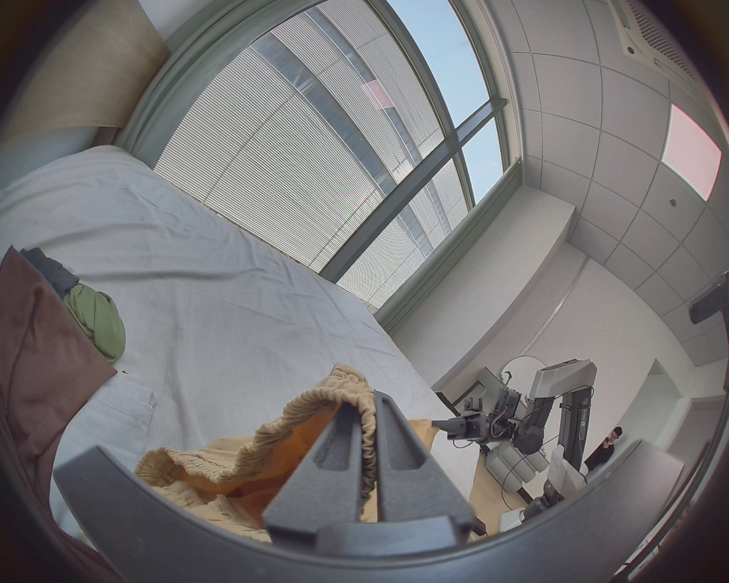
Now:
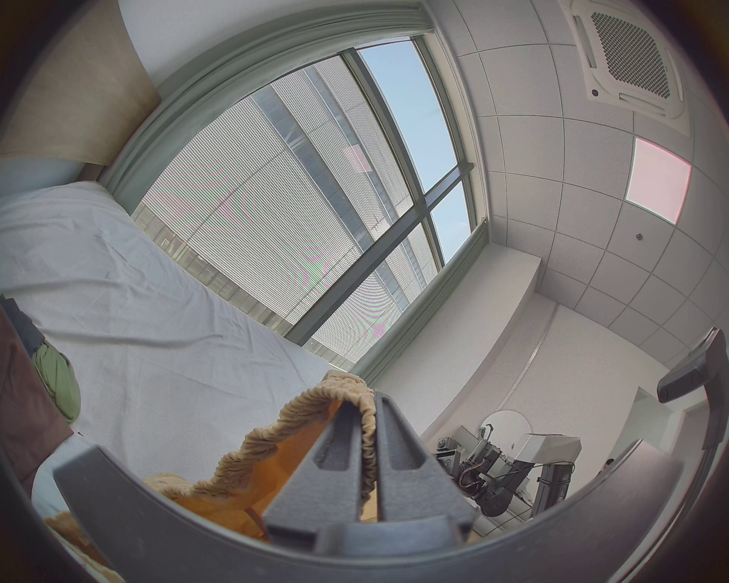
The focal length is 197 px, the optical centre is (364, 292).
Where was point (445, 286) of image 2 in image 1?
[475, 227]
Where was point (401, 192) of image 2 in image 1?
[428, 128]
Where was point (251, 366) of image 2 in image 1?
[294, 298]
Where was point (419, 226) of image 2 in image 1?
[450, 162]
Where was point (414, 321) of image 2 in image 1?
[444, 261]
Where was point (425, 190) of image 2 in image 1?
[456, 124]
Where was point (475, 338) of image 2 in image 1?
[504, 281]
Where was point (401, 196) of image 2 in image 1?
[427, 133]
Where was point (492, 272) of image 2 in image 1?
[523, 215]
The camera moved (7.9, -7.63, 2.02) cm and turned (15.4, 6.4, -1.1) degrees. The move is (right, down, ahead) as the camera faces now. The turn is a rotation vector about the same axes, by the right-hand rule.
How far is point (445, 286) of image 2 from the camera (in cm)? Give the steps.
Same point in image 1: (475, 227)
Lens distortion: too large to triangulate
Estimated depth ≈ 220.0 cm
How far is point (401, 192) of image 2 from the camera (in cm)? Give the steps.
Same point in image 1: (428, 128)
Lens distortion: too large to triangulate
Estimated depth ≈ 163.8 cm
